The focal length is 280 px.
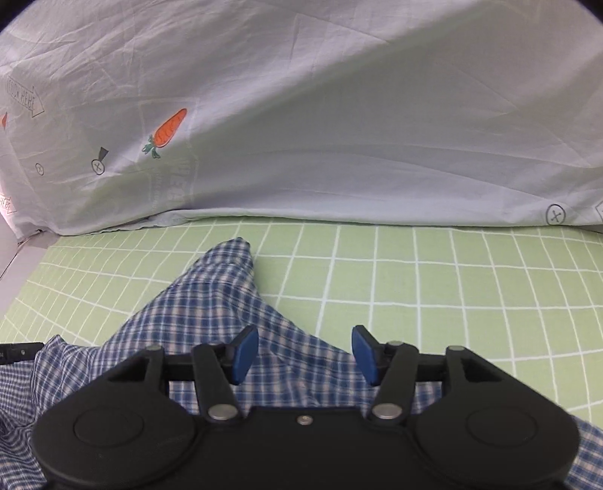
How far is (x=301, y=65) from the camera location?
0.20 meters

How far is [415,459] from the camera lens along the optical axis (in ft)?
0.13

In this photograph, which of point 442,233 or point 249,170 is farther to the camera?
point 249,170

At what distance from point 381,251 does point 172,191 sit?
263 mm

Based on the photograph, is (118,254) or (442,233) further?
(118,254)

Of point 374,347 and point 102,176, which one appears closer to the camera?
point 374,347

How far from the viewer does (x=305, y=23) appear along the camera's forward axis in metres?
0.17

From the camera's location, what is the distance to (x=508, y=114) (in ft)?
0.62

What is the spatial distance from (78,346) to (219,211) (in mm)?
228

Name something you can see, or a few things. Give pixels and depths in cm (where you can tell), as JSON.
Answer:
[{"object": "checked shirt", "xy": [211, 302]}, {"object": "green sheet", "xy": [452, 283], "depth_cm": 21.6}, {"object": "quilt", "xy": [339, 113], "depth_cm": 23.7}]

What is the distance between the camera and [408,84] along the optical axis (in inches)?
7.90

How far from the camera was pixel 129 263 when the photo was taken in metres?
0.31

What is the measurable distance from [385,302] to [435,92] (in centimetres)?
19.2

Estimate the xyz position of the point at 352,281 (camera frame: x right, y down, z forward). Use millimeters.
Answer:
(38, 16, 236)

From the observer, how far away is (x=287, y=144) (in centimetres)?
26.9

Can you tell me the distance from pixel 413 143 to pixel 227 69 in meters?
0.19

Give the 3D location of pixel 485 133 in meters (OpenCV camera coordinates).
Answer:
(0.173, -0.125, 0.213)

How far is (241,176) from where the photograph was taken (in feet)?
0.99
